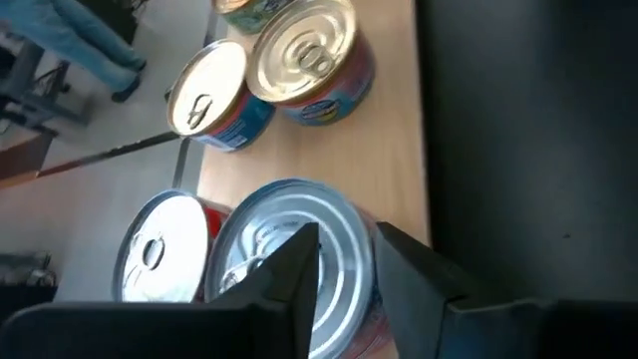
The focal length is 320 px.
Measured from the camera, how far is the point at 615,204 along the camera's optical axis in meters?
0.17

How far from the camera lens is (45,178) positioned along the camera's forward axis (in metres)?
2.72

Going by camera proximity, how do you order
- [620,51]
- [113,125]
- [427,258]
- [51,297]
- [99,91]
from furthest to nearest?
[99,91] → [113,125] → [51,297] → [620,51] → [427,258]

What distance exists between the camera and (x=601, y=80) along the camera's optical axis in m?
0.19

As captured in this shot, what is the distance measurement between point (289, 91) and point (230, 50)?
0.248 ft

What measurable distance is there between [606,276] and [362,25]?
217 millimetres

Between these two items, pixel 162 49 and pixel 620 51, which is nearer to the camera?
pixel 620 51

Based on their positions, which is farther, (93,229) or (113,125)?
(113,125)

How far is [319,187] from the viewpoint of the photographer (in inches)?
6.03

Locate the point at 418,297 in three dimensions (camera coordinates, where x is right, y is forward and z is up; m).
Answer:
(0.021, 0.071, -0.025)

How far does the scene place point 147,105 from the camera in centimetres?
224.7

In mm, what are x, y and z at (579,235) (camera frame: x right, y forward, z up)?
(139, 171, -28)

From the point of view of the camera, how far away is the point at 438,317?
2.45 inches

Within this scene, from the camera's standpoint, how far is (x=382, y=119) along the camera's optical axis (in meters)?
0.21

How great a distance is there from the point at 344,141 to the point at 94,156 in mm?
2782

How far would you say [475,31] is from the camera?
0.24 meters

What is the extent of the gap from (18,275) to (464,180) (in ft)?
8.80
